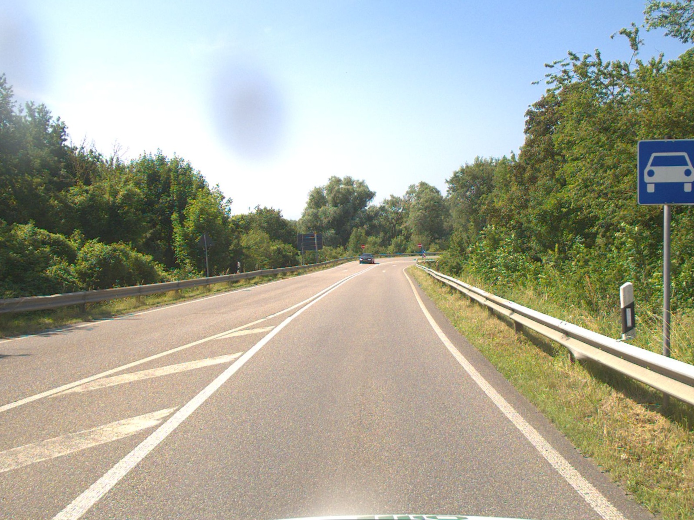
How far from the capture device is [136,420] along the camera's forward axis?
6702 millimetres

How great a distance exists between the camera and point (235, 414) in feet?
23.0

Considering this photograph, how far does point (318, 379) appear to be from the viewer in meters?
8.87

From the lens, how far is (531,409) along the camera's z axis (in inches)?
281

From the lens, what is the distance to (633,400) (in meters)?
7.33

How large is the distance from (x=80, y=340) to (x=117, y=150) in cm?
2962

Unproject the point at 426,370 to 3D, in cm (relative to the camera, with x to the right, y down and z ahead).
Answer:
(110, 146, 970)

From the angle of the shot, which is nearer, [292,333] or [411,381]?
[411,381]

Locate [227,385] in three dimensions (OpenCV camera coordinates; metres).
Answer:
(-1.44, 1.45, 8.53)

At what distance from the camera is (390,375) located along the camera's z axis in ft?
30.3

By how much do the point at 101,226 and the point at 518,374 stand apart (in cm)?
3509

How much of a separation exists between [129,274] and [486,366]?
26.4 meters

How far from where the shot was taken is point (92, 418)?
6744 mm

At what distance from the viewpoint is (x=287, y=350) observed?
459 inches

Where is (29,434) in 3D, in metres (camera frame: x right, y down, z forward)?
(-2.73, 1.44, 6.15)

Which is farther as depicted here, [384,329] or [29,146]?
[29,146]

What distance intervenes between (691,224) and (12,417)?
1806 centimetres

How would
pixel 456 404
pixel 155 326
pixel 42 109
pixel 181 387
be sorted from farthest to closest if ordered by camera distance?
pixel 42 109 > pixel 155 326 > pixel 181 387 > pixel 456 404

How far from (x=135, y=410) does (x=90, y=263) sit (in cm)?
2683

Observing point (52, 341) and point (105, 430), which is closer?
point (105, 430)

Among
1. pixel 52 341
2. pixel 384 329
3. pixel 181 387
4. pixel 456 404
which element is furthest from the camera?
pixel 384 329

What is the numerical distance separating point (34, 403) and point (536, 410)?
17.4 ft

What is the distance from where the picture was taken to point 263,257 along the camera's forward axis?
228 feet
